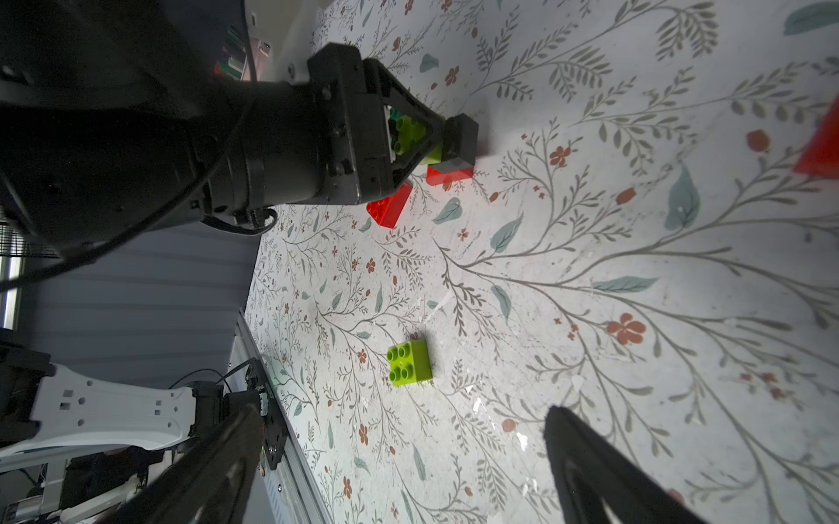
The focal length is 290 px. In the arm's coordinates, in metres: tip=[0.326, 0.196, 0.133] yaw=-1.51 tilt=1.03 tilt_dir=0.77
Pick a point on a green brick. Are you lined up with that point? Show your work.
Green brick: at (406, 355)
Spot straight below the gripper: (561, 384)
Offset right in the picture ≈ -0.118 m
Offset up in the picture ≈ 0.011 m
Picture right, in the arm's axes = (cos(yaw), sin(yaw)) = (cos(-1.51), sin(-1.51)) = (0.061, -0.998)
Picture up, in the arm's axes = (-sin(yaw), cos(yaw)) = (0.998, 0.061)
Move = offset right × picture right + offset up × picture up = -0.118 × (0.061, -0.998) + 0.011 × (0.998, 0.061) = (0.004, 0.118) m
Target = tip + move = (0.326, 0.196) + (0.004, 0.118) = (0.330, 0.314) m
Length of the move = √(0.004² + 0.118²) = 0.118 m
Lined up (within 0.02 m)? 0.118 ≥ 0.02, so no
